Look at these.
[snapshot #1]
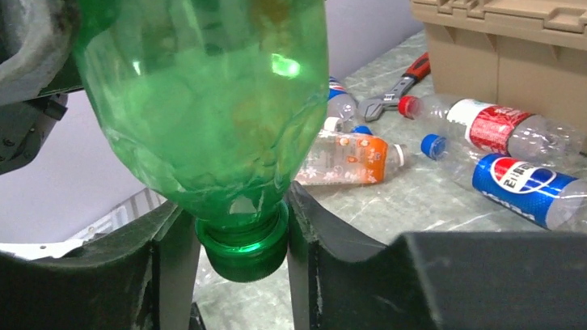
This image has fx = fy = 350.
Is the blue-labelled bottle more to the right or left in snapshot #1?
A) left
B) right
B)
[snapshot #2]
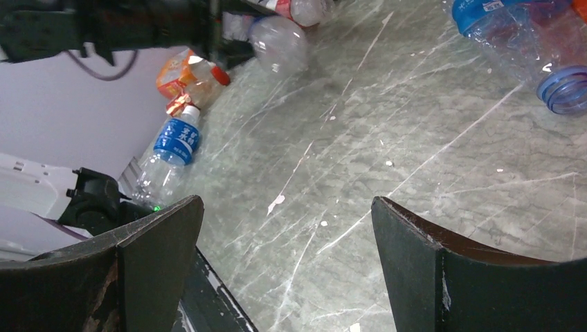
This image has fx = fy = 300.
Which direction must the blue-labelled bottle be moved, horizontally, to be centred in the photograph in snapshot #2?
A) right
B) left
A)
